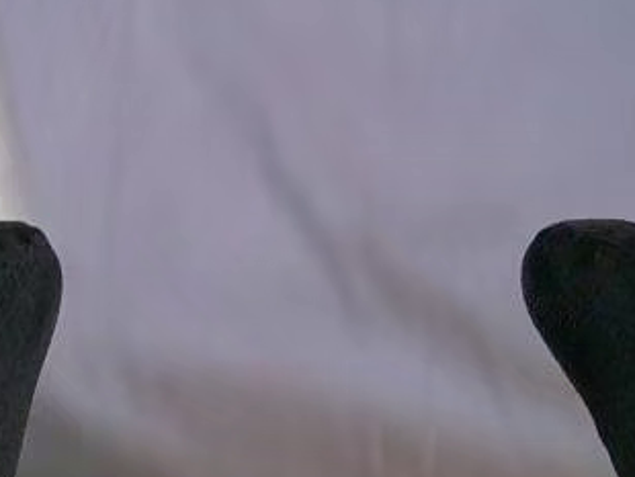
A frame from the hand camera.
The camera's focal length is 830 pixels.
What's the depth to the spot at <195, 80>? Measure in centimetres.
approx. 31.0 centimeters

distance from the spot at <361, 41> to the spot at <68, 367>? Measure in centimetres.
approx. 16.2 centimeters

What's the straight distance from the spot at <347, 240> over to the spot at <195, 80>? Measure in centimetres.
approx. 8.3 centimeters

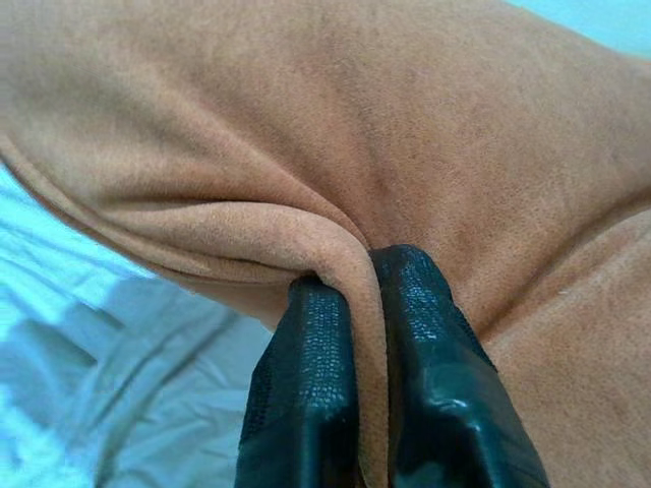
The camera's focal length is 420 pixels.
What's the depth to the spot at <555, 78>? Measure in centimetres.
approx. 10.4 centimeters

distance from the spot at <381, 249> to the spot at <315, 316>? Measure in centimetres.
approx. 2.3 centimeters

What's the straight distance from the spot at <161, 331> over to the spot at <252, 414>? Measure in centimetres.
approx. 32.0 centimeters

